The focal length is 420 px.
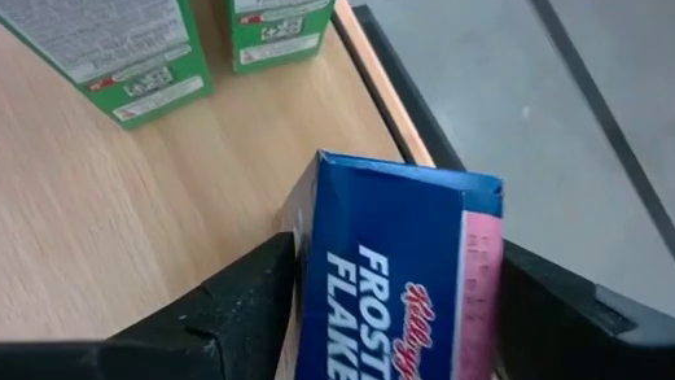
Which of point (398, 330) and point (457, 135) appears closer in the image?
point (398, 330)

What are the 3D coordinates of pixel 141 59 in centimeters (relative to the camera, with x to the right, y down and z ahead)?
(-6.3, -4.3, 13.8)

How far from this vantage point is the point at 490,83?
4.502 ft

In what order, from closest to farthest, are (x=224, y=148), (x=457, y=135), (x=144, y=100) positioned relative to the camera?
(x=144, y=100), (x=224, y=148), (x=457, y=135)

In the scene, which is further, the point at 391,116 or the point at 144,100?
the point at 391,116

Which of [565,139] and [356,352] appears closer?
[356,352]

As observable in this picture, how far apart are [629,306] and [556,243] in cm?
145.7

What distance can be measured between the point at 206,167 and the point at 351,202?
0.127 meters

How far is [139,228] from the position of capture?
18.7 centimetres

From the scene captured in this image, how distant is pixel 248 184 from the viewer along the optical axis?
0.198 meters

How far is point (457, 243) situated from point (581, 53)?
5.577 feet

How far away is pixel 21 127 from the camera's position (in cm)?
18.3

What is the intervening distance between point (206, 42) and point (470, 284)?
0.175 metres

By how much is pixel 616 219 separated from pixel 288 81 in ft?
5.120

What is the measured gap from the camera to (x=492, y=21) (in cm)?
140.7

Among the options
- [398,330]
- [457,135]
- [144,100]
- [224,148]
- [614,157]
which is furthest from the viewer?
[614,157]

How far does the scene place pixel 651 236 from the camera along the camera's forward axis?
56.27 inches

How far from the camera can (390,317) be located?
0.272 feet

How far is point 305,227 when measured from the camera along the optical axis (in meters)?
0.097

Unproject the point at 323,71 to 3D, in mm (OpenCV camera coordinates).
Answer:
(-7, -60, 212)

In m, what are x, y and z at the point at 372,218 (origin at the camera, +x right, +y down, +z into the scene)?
(0.007, 0.006, 0.085)

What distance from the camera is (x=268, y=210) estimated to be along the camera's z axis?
0.198 meters

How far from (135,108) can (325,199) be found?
0.120 metres
